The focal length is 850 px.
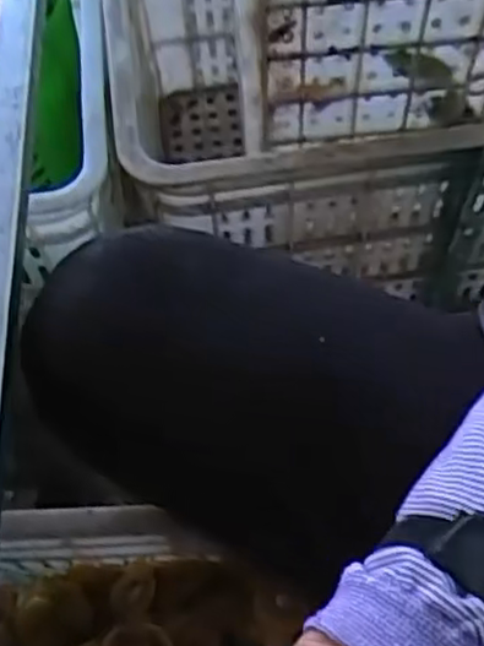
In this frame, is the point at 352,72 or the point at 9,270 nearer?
the point at 9,270

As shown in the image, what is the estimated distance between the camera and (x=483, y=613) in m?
0.242

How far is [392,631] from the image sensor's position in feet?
0.797

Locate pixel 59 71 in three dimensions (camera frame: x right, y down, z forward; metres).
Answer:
(-0.149, -0.203, 0.726)

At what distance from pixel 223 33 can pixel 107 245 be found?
21.52 inches

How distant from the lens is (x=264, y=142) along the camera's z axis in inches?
26.27

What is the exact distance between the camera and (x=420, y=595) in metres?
0.246

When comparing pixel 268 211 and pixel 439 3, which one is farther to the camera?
pixel 268 211

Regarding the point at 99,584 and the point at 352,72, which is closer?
the point at 99,584

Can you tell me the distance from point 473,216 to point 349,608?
19.75 inches

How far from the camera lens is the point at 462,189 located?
2.192 feet

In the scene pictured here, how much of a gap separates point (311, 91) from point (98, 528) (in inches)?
13.13

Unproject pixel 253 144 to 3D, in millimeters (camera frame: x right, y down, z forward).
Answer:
(9, -137, 682)

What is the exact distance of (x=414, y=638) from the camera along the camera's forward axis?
241 millimetres

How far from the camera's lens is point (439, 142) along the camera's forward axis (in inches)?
23.55

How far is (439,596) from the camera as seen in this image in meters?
0.245

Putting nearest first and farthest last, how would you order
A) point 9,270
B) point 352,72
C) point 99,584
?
point 9,270
point 99,584
point 352,72

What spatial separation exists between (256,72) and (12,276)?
29.4 cm

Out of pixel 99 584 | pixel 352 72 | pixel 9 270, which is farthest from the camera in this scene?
pixel 352 72

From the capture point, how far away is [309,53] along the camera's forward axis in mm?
589

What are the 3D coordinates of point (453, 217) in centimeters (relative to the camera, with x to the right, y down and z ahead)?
(17.0, -8.3, 70.2)

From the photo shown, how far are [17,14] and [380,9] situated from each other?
0.774ft
